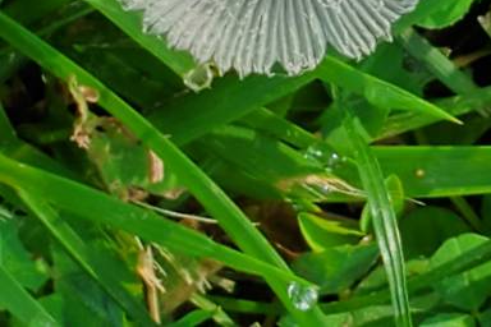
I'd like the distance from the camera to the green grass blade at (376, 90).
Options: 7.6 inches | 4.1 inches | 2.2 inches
7.6 inches
